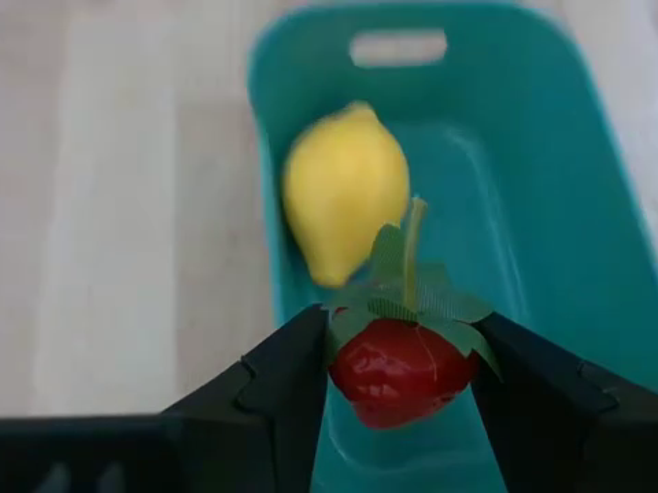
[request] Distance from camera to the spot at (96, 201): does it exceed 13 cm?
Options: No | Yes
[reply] Yes
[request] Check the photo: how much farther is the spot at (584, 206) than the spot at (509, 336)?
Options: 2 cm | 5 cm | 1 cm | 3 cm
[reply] 5 cm
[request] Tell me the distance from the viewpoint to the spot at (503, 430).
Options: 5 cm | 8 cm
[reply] 8 cm
